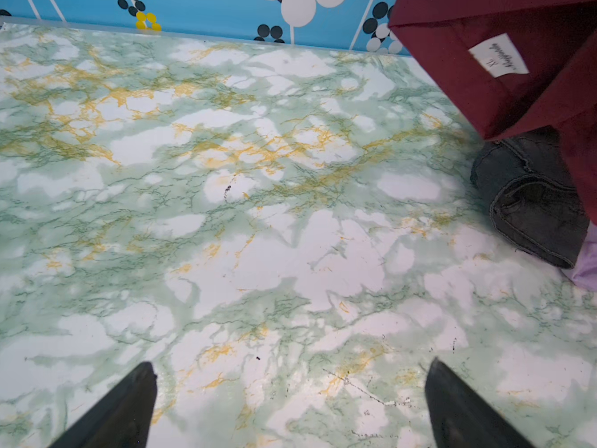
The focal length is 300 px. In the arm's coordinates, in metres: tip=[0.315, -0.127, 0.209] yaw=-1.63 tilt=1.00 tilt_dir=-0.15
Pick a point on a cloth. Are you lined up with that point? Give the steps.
Cloth: pixel (521, 177)
Going straight down, the gripper lands at: (250, 390)
Gap right in the picture ≈ 0.279 m
Gap up in the picture ≈ 0.186 m
Picture right, in the arm's axes = (cos(yaw), sin(yaw)) = (cos(-1.63), sin(-1.63)) = (-0.059, -0.998)
Picture up, in the arm's axes = (-sin(yaw), cos(yaw)) = (0.998, -0.059)
Move = gap right · picture right + gap up · picture up = 0.279 · (-0.059, -0.998) + 0.186 · (0.998, -0.059) = (0.169, -0.289) m
Goal = tip + move = (0.315, -0.127) + (0.169, -0.289) = (0.484, -0.416) m
Length of the move = √(0.169² + (-0.289)²) = 0.335 m
Lined up (within 0.02 m)? 0.335 ≥ 0.02, so no
